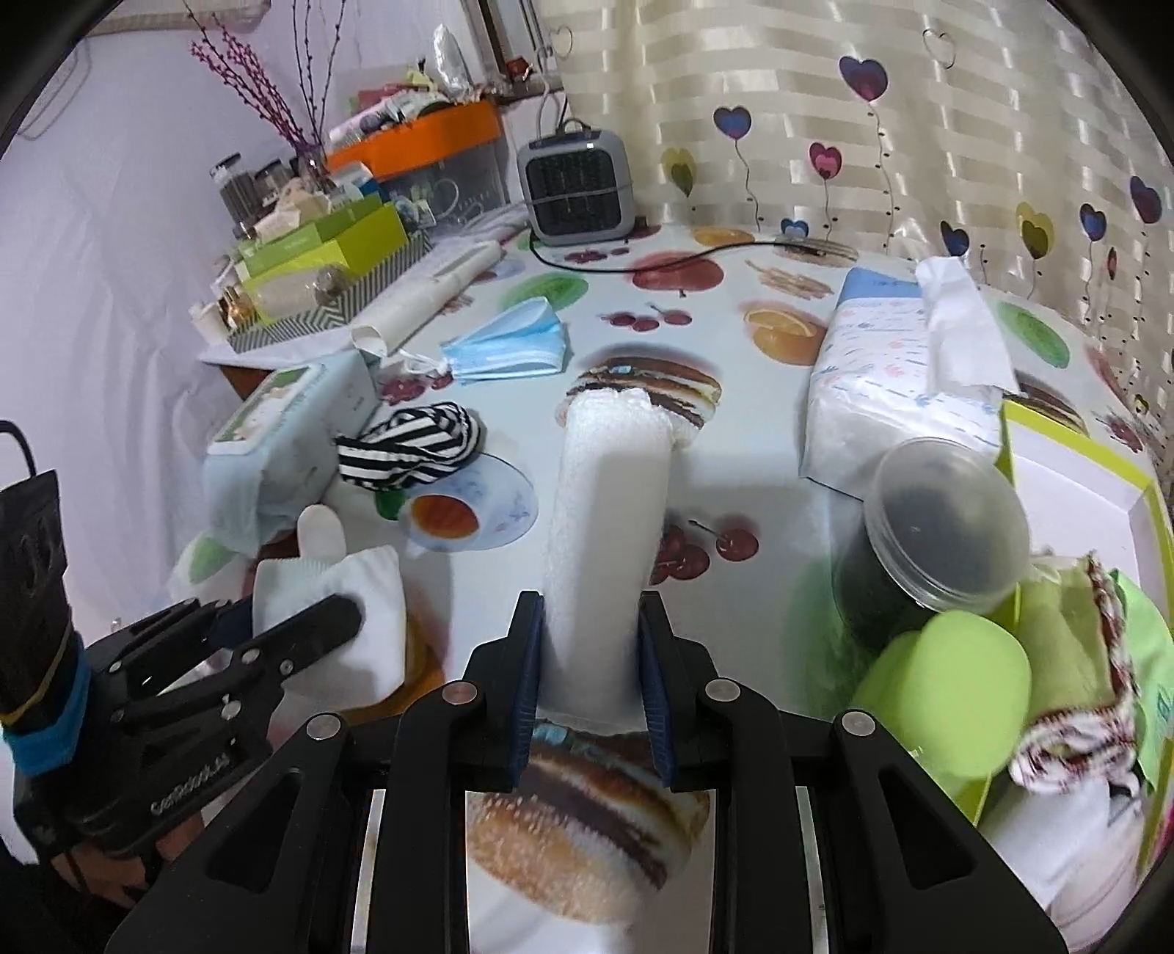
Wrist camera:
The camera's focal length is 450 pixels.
Measure the blue-and-white tissue pack at [879, 381] to the rolled white towel at [608, 513], straight line.
0.124 m.
the rolled white towel how wide
0.029 m.
What's the camera depth reading for the blue-and-white tissue pack?
0.147 m.
What distance is the rolled white towel from the camera at?
0.117 m.
